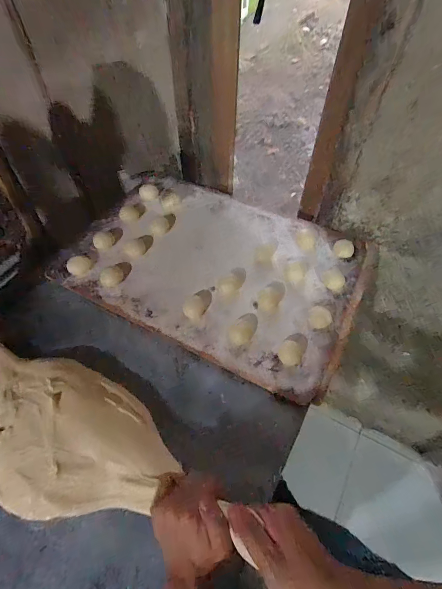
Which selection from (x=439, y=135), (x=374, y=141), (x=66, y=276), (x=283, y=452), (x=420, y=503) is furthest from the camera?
(x=420, y=503)

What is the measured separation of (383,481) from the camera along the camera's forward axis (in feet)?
4.415

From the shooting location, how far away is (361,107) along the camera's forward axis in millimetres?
591

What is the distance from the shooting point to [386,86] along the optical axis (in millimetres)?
557

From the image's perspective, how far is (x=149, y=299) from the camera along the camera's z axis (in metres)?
0.671

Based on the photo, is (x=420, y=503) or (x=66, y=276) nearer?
(x=66, y=276)

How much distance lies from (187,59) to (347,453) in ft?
5.091

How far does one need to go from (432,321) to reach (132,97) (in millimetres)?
967

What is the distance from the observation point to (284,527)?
1.091 feet

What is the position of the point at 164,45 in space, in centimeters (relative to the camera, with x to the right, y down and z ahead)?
(-11.8, -52.5, 68.5)

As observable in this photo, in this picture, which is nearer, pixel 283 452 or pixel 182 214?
pixel 283 452

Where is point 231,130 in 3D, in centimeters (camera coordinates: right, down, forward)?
(2.8, -41.7, 82.9)

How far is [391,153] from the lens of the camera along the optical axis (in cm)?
62.6

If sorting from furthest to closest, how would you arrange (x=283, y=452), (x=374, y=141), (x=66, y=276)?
(x=66, y=276) → (x=374, y=141) → (x=283, y=452)

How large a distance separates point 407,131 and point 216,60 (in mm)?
428

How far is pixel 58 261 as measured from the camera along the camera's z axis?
27.71 inches

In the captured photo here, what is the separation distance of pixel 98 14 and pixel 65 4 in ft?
0.264

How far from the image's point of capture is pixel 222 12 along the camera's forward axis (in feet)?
2.133

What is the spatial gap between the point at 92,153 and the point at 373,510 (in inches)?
67.69

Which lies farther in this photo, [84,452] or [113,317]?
[113,317]

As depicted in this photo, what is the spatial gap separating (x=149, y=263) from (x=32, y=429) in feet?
1.262

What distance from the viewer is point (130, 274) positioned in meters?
0.705

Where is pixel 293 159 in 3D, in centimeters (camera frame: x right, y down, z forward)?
(27.5, -51.2, 123.8)
